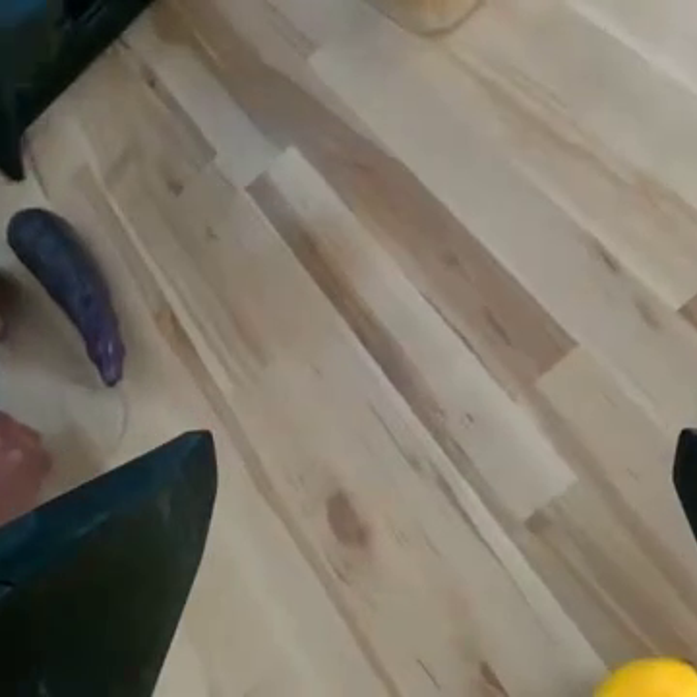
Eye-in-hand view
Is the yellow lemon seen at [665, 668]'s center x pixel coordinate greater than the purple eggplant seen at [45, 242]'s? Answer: yes
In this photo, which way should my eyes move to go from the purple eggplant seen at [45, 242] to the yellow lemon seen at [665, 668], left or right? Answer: right
